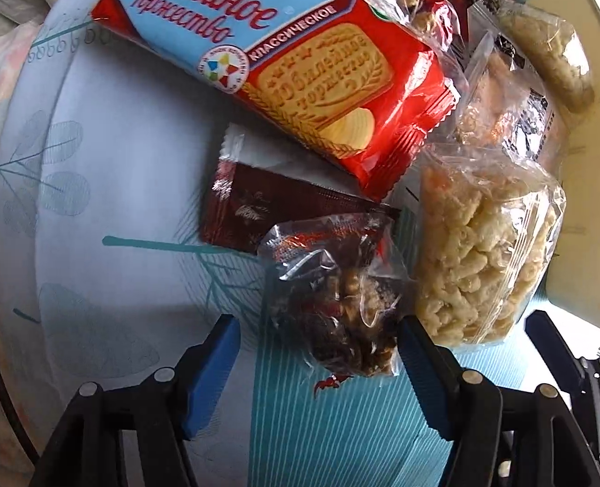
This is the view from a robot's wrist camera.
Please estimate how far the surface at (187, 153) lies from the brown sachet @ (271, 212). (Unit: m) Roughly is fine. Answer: 0.04
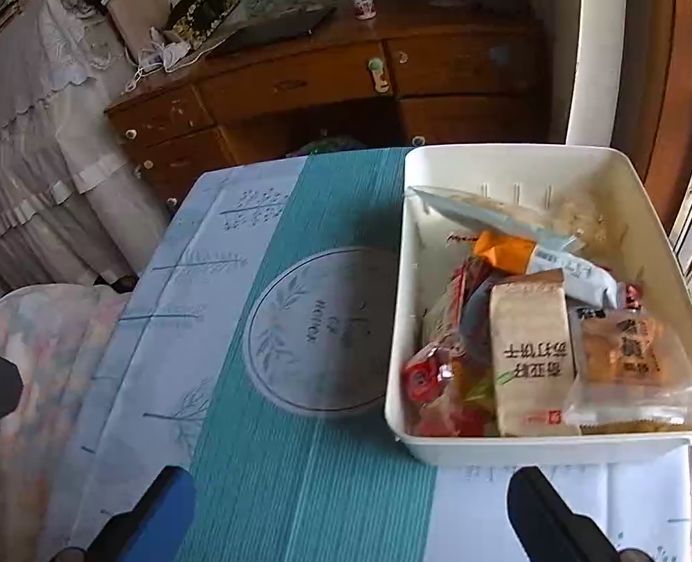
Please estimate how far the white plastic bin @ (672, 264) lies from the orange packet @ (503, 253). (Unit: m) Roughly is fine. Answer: 0.16
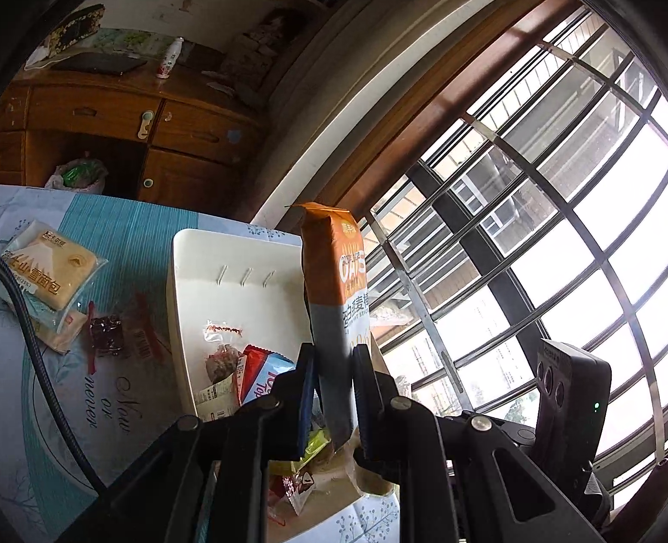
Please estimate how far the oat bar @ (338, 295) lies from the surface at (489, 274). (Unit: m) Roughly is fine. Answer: 0.48
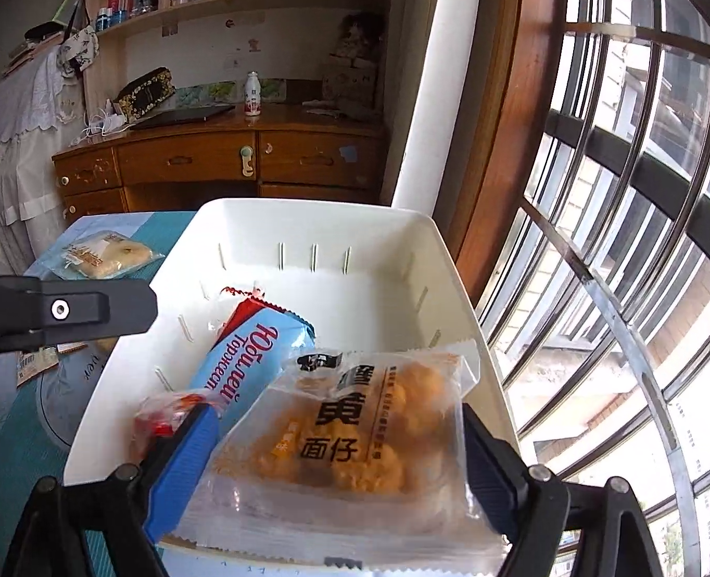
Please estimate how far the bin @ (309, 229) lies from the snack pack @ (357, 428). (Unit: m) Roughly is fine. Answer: 0.27
